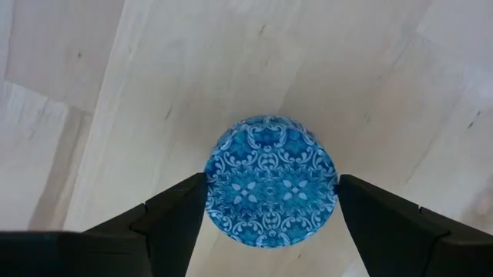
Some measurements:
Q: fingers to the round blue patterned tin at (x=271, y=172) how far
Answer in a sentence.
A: Distance from the claw tips to the round blue patterned tin is estimated at 0.5 cm.
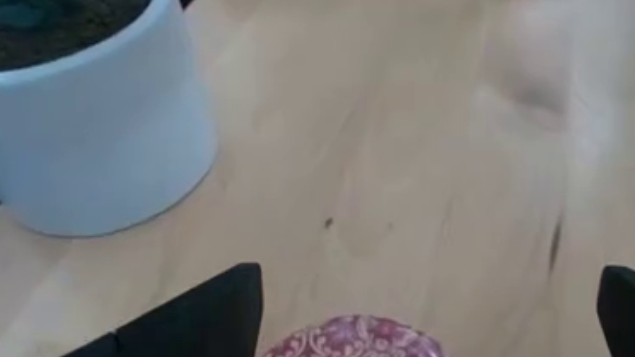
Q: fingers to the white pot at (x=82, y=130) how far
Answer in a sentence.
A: Distance from the claw tips to the white pot is estimated at 14.5 cm.
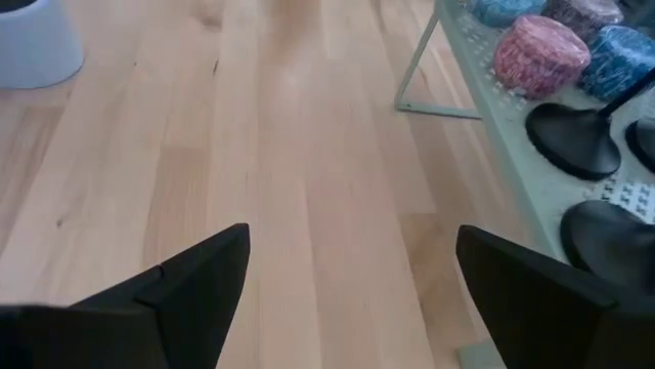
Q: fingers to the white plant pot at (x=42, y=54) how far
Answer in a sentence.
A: Distance from the claw tips to the white plant pot is estimated at 37.4 cm.
